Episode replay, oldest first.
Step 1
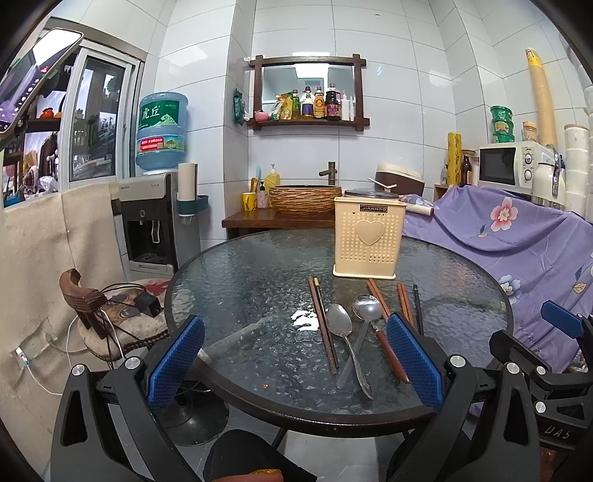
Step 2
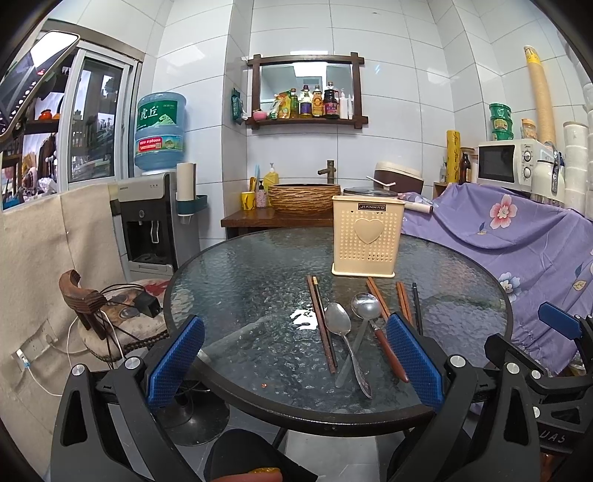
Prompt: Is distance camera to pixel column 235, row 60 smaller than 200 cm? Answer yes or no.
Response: Yes.

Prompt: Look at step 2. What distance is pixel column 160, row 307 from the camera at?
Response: 49.1 cm, roughly.

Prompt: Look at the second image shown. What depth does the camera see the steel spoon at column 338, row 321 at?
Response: The depth is 29.4 cm.

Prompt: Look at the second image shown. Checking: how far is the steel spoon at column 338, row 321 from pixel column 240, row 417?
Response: About 79.2 cm apart.

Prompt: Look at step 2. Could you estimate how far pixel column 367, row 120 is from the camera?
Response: 122.6 cm or so.

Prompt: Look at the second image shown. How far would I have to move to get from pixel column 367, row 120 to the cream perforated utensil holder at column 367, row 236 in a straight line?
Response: Approximately 116.8 cm.

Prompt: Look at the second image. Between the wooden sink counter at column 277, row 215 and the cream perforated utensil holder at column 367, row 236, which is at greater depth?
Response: The wooden sink counter sits farther back.

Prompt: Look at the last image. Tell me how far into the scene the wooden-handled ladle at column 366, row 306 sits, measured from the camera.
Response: Roughly 31.7 cm from the viewpoint.

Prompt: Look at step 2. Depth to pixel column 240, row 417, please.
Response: 73.1 cm, roughly.

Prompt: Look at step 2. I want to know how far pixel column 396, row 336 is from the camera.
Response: About 9.8 cm from the camera.

